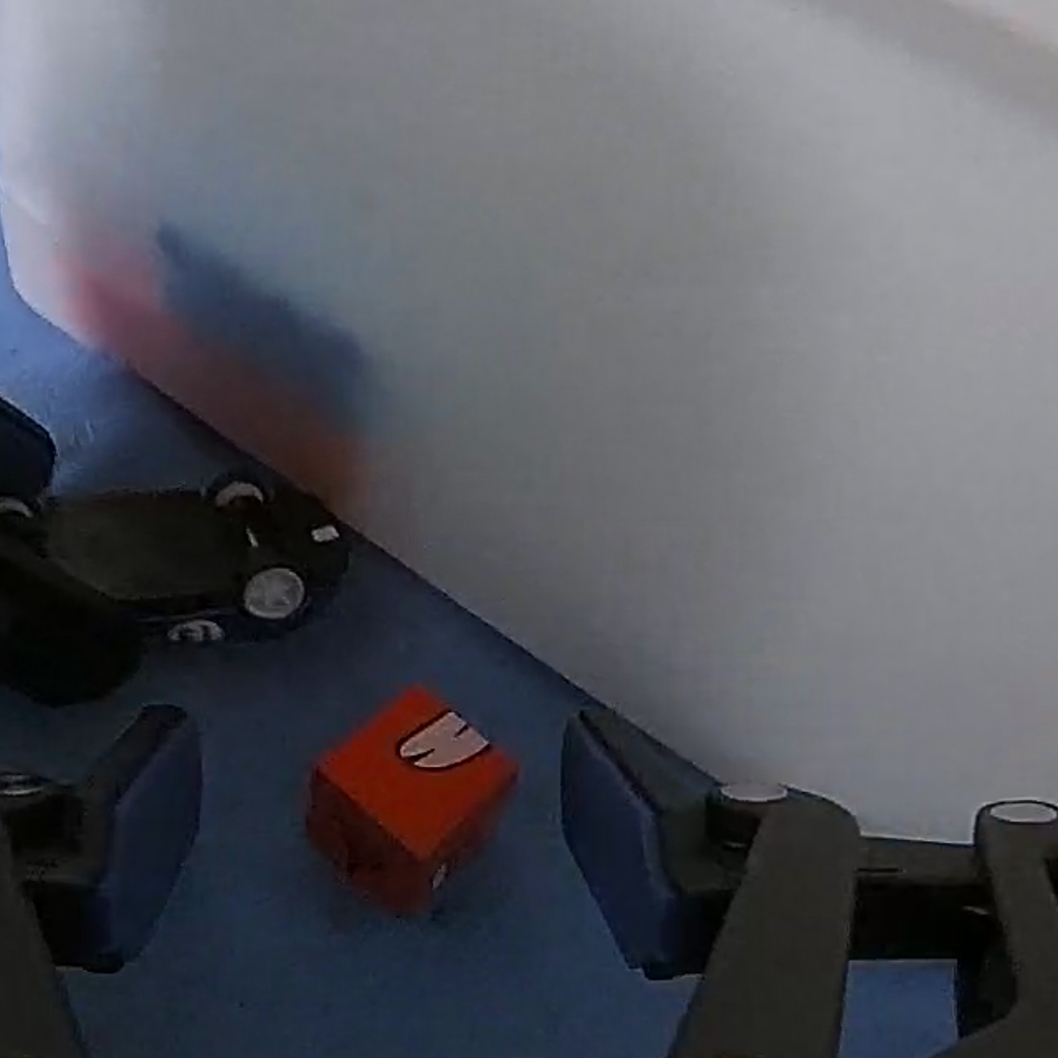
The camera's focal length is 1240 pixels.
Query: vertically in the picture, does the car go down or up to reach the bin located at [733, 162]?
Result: up
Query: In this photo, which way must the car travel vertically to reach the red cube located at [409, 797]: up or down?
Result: down
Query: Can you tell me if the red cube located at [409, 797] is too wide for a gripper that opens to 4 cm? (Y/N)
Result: N
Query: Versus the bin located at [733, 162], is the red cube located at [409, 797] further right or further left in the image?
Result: left
